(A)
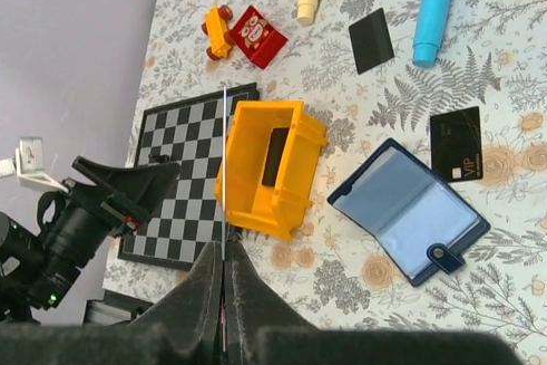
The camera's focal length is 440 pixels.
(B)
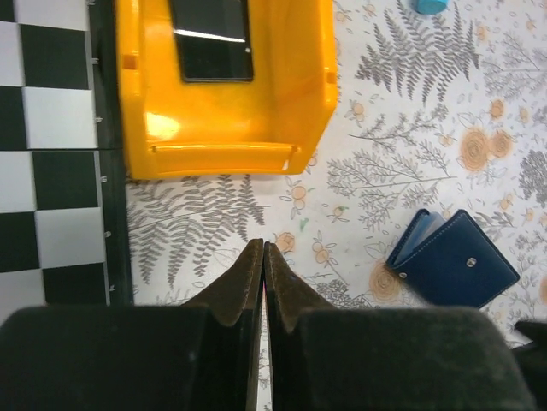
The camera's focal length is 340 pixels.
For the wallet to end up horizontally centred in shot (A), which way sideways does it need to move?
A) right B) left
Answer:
B)
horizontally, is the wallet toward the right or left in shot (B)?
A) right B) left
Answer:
A)
